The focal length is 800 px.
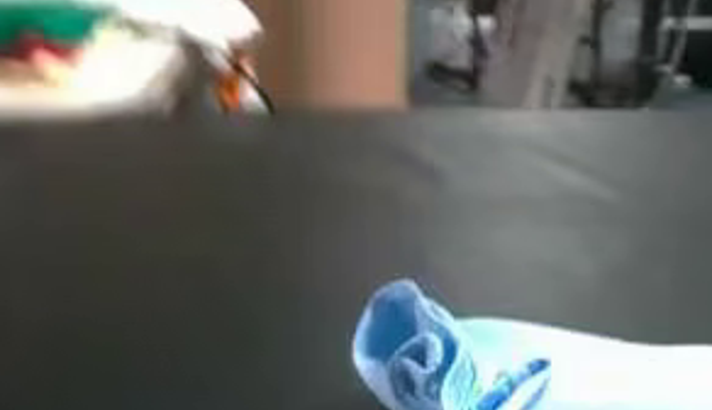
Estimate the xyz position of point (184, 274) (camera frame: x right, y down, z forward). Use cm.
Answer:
(-7.8, 3.3, 37.8)

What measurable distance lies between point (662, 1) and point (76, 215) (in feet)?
6.692

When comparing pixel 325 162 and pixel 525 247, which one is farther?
pixel 325 162

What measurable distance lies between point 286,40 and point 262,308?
1.643 meters

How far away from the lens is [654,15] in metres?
2.166

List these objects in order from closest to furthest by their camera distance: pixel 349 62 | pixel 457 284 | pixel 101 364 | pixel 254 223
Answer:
1. pixel 101 364
2. pixel 457 284
3. pixel 254 223
4. pixel 349 62

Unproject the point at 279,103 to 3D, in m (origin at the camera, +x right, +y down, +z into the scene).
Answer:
(-0.179, -0.239, 1.979)

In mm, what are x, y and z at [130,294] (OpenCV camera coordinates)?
(-99, 40, 365)

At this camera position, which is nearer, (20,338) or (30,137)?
(20,338)

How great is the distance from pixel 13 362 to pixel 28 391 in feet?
0.072

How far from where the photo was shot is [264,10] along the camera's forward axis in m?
1.884

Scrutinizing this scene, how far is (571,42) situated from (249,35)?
154.4 centimetres

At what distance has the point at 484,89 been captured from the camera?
10.533ft

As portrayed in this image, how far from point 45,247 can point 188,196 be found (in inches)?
3.28

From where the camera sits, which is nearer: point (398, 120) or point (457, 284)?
point (457, 284)

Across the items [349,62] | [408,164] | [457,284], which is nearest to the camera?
[457,284]

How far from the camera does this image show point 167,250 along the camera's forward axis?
1.319 ft

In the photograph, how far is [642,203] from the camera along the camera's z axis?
1.451 feet

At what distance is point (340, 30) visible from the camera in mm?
1708

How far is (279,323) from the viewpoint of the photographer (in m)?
0.338

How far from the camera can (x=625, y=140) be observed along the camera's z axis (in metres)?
0.534

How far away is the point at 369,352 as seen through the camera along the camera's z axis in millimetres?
272

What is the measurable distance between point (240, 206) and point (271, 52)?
1524 millimetres
